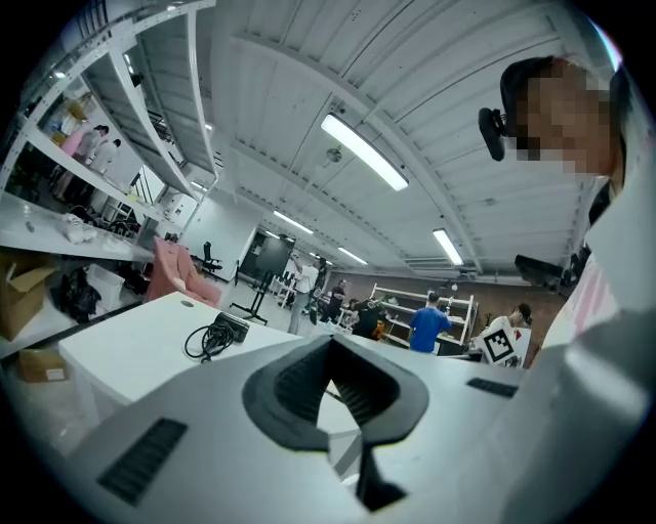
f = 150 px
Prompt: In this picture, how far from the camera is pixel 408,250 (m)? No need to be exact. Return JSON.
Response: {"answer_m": 3.8}

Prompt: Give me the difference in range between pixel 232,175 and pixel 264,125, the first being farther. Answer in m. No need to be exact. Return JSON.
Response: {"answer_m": 1.4}

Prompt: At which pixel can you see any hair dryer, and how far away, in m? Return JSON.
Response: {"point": null, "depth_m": null}

